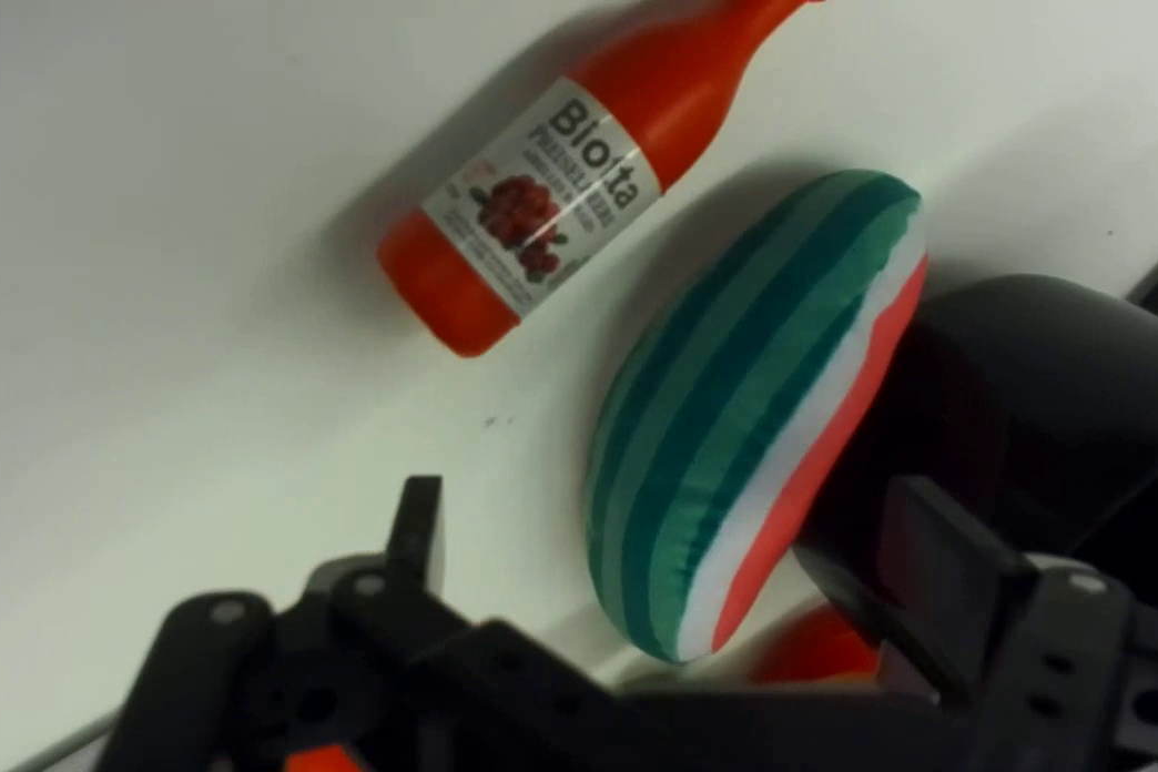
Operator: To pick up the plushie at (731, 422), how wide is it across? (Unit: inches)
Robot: 2.0 inches
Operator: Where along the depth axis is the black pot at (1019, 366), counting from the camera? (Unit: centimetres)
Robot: 18.2 centimetres
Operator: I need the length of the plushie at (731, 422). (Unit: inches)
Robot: 4.9 inches
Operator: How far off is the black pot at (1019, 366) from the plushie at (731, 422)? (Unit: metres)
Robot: 0.069 metres
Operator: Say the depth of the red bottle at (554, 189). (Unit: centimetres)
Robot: 15.2 centimetres
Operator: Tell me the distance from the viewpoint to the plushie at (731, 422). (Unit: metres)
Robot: 0.172 metres
